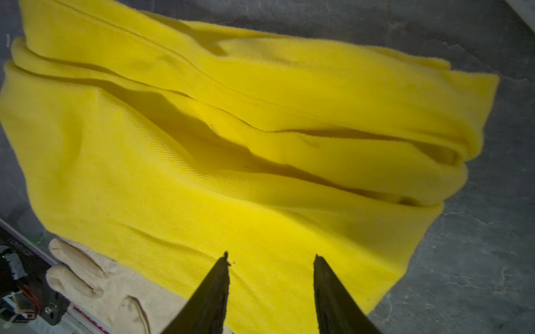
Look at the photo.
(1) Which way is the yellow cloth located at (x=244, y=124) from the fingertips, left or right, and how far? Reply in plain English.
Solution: Around 0.019 meters left.
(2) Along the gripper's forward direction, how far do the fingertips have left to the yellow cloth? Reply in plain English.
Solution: Close to 0.082 meters.
